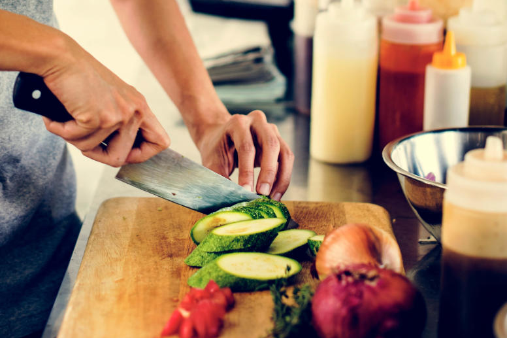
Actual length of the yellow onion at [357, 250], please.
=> I'd say 71 millimetres.
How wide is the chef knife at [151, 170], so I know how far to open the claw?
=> Around 50 millimetres across.
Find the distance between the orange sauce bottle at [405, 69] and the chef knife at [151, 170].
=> About 333 millimetres apart.
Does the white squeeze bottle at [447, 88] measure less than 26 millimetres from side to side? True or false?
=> false
